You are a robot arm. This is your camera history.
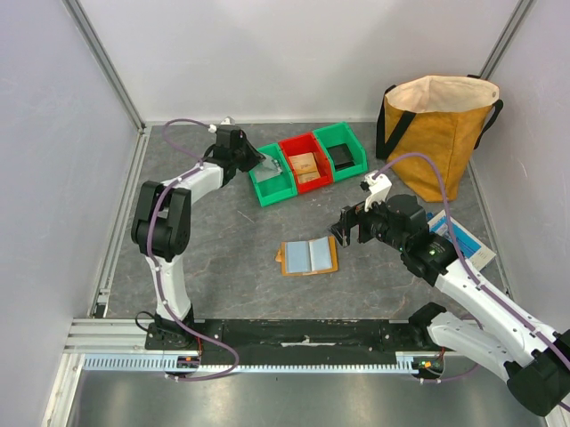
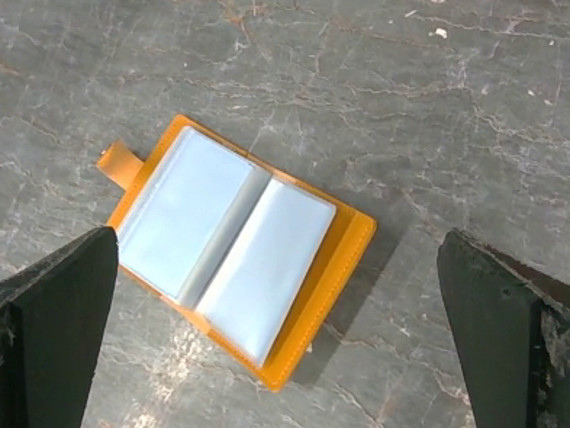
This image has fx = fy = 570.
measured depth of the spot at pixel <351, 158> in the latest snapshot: 34.1 centimeters.
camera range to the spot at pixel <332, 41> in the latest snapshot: 35.7 centimeters.
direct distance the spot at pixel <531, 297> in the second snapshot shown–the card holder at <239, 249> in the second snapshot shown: 24.7 centimeters.
